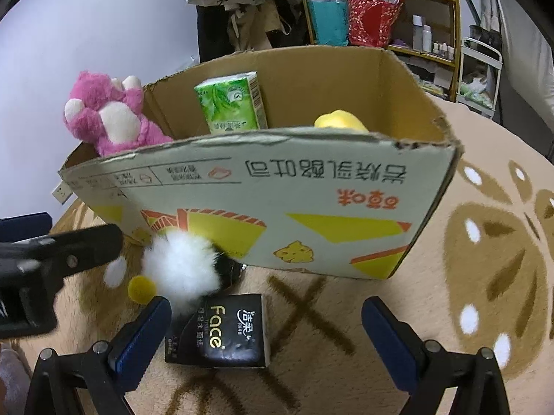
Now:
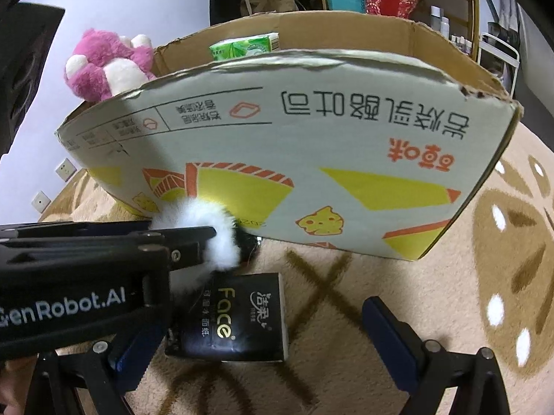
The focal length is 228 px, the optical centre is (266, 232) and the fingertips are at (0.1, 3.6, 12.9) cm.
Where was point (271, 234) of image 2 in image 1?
[254, 262]
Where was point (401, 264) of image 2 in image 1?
[371, 284]
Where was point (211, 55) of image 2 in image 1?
[196, 95]
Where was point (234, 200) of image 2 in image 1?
[219, 237]
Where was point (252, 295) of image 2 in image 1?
[239, 312]
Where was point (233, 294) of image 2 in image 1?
[223, 311]
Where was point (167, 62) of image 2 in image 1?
[158, 100]
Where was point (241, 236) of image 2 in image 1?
[229, 264]
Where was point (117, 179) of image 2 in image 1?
[118, 216]
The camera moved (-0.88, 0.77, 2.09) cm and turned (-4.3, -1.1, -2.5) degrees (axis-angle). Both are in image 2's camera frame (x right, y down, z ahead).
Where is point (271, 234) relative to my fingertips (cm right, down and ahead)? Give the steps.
Match in image 1: (254, 262)
Lens distortion: small
Corrected for the turn = (254, 262) rotated by (4.3, 1.1, 2.5) degrees = (258, 244)
Parallax in x = 258 - 271 = -13 px
Pixels from centre = 258 - 266 = -8 px
Depth = (focal length × move right - pixels from centre × move ahead) / parallax = (228 × (-0.88) - (-8) × 2.09) / (-13) = (-200.64 - (-16.72)) / (-13) = -183.92 / (-13) = 14.1 cm
Right of the camera = (x - centre x) × depth / focal length = (271 - 266) × 14.1 / 228 = 0.3 cm
Down from the camera = (y - centre y) × depth / focal length = (234 - 232) × 14.1 / 228 = 0.1 cm
Offset = (right, down, depth) - fingertips = (0.3, 0.1, 14.1) - (0.1, 3.6, 12.9) = (0.2, -3.5, 1.2) cm
Is that point where the fingertips would close? no
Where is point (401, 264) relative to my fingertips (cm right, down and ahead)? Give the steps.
Match in image 1: (371, 284)
Lens distortion: too large to triangulate
Depth by eye ≈ 12.0 cm
Right of the camera ≈ 8.2 cm
Down from the camera ≈ 1.9 cm
Offset = (right, down, depth) - fingertips = (8.2, 1.9, 12.0) - (0.1, 3.6, 12.9) = (8.1, -1.7, -0.9) cm
Is that point where the fingertips would close? no
